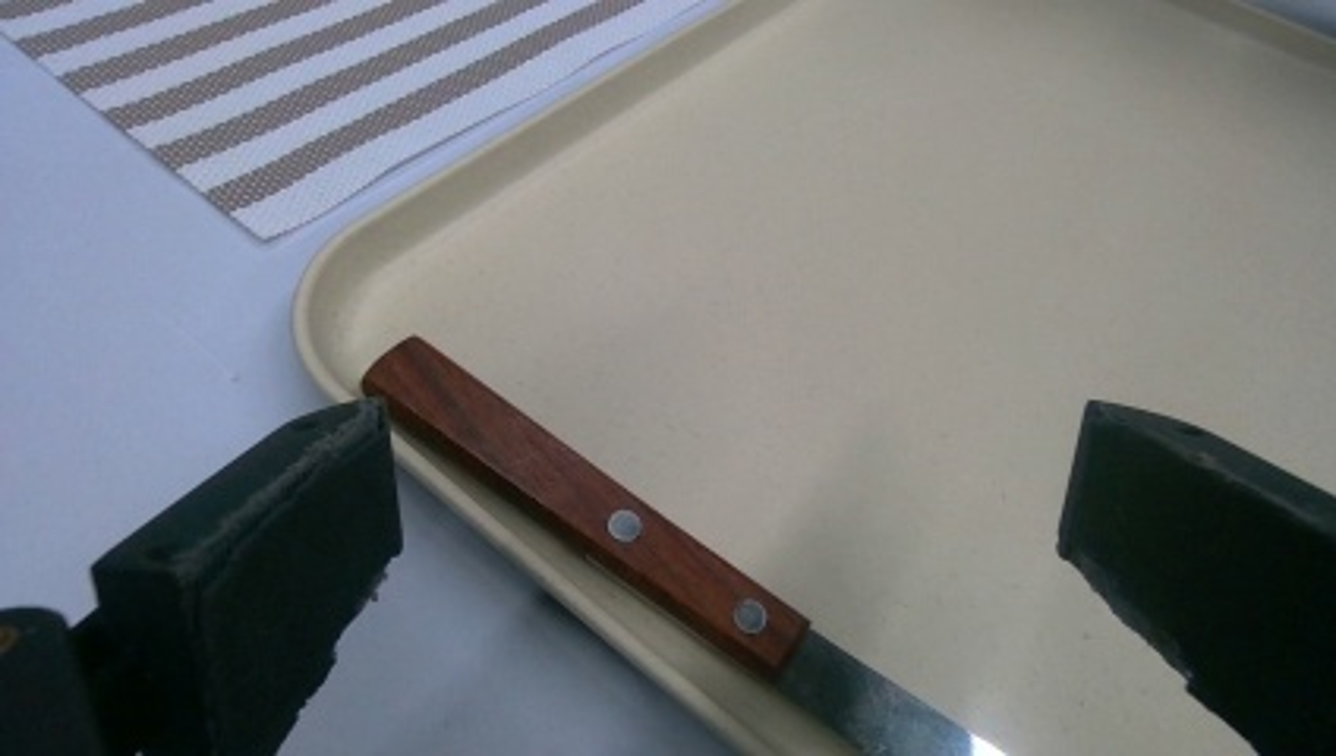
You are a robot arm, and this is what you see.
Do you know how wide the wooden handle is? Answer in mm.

13 mm

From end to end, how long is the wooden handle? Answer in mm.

97 mm

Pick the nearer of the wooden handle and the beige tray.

the wooden handle

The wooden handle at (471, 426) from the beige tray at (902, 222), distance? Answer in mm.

140 mm

